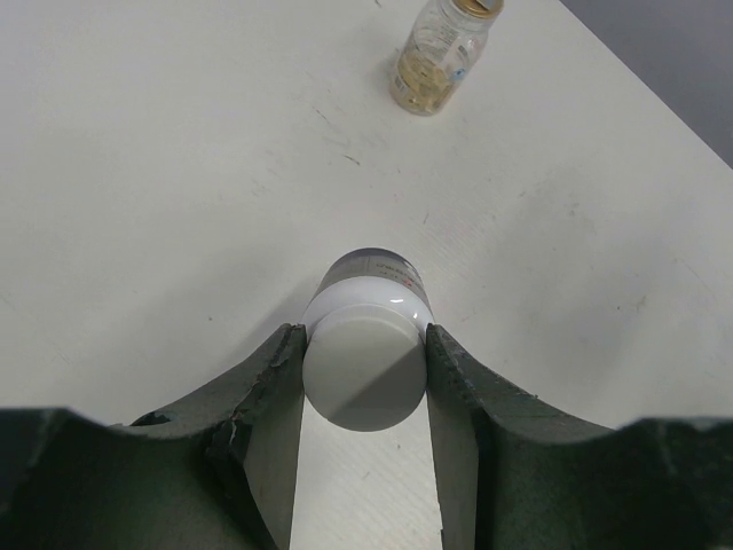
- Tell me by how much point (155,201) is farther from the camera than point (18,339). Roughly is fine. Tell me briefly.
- The distance from the camera to point (155,201) exceeds that to point (18,339) by 4 centimetres.
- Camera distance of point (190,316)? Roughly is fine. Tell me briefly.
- From the viewpoint of this photo, point (190,316) is 27 centimetres away.
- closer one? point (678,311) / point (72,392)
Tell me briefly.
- Measured from the camera, the closer of point (678,311) and point (72,392) is point (72,392).
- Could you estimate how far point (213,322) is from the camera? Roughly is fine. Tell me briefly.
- The camera sees point (213,322) at a depth of 27 centimetres.
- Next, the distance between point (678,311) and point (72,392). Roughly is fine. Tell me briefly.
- The actual distance between point (678,311) and point (72,392) is close to 45 centimetres.
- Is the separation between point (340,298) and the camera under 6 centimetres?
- no
